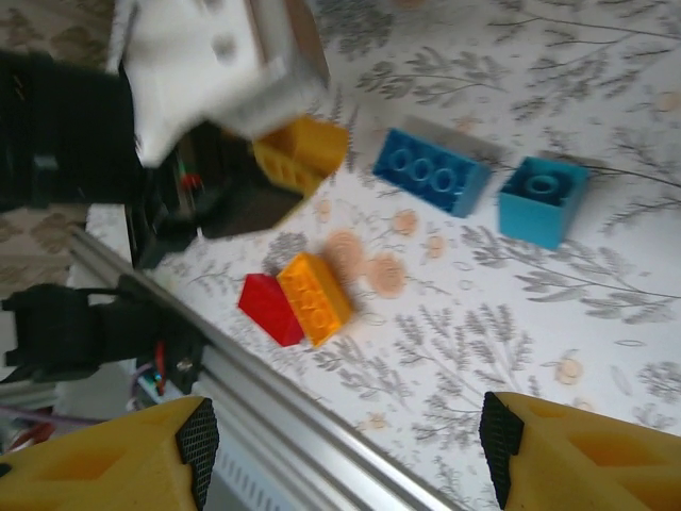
Shifting my gaze from the light blue lego at [543, 196] to the metal rail at [320, 416] in this shot, do my eyes move right or left?
A: left
B: right
A: left
Sweeping your eyes across this photo in one direction, from which side, left or right, should you start so that the metal rail at [320, 416] is seen before the light blue lego at [543, 196]?
A: right
B: left
B: left
If a level laser beam moves upward across the image from its bottom, which of the metal rail at [320, 416] or the light blue lego at [543, 196] does it cross first?
A: the light blue lego
B: the metal rail
B: the metal rail
